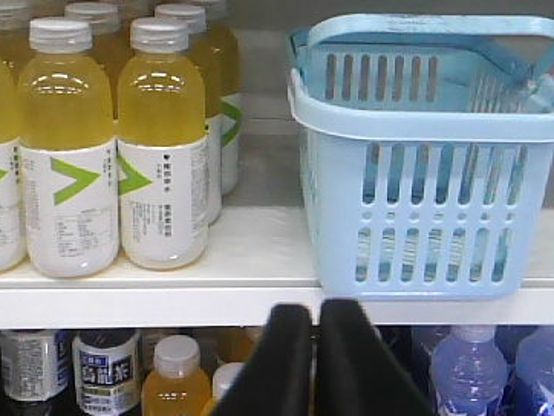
From the camera's viewpoint, the closer of the spot at pixel column 215, row 162 and the spot at pixel column 271, row 320 is the spot at pixel column 271, row 320.
From the camera's viewpoint, the closer of the spot at pixel column 233, row 403 and the spot at pixel column 22, row 191 is the spot at pixel column 233, row 403.
From the camera's viewpoint, the closer of the spot at pixel column 147, row 247 and the spot at pixel column 312, row 383 is the spot at pixel column 312, row 383.
The Euclidean distance from the spot at pixel column 233, row 403 to the spot at pixel column 147, row 247 measures 20 inches.
